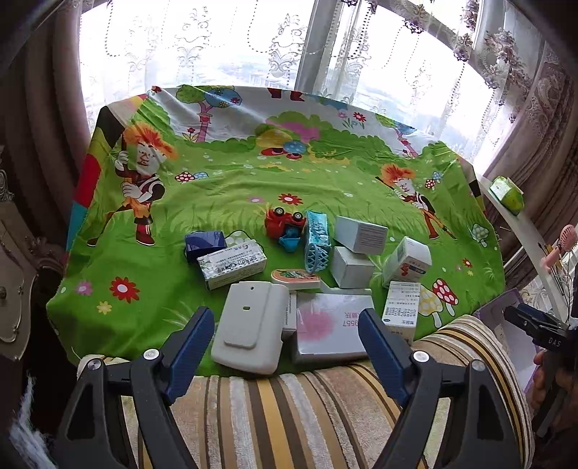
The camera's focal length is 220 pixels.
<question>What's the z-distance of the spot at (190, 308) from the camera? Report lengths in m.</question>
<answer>0.214 m</answer>
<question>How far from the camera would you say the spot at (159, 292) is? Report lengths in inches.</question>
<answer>8.2 in</answer>
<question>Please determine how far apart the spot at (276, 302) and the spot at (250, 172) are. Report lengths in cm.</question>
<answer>29.7 cm</answer>
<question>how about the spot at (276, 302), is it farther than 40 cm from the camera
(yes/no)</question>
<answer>no</answer>
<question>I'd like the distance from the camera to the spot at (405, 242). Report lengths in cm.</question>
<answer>25.1 cm</answer>
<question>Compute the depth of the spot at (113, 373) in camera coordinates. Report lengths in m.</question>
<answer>0.055 m</answer>
